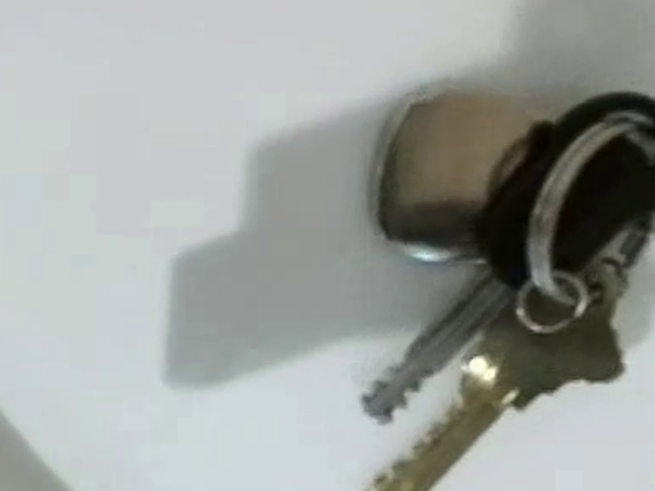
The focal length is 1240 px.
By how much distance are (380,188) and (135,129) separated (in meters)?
0.04

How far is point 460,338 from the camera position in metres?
0.20

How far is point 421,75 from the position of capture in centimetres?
19.6

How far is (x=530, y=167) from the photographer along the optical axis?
0.620 feet

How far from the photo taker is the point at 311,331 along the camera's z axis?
0.20 meters

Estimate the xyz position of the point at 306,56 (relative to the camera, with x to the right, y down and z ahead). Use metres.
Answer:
(-0.004, -0.028, 0.191)

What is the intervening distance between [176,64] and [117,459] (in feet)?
0.20

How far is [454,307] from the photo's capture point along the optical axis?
0.20 metres

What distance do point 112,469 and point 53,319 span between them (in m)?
0.03

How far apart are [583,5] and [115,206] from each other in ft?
0.25

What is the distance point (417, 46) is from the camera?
7.69 inches

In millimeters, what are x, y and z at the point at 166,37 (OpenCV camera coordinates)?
(-24, -31, 185)

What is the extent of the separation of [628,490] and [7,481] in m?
0.10

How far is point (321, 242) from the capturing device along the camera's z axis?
0.20 meters

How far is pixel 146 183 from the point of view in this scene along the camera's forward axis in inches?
7.39

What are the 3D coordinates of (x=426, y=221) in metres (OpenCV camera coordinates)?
(0.014, -0.003, 0.193)

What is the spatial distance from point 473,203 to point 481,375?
27mm

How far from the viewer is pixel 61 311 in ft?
0.61
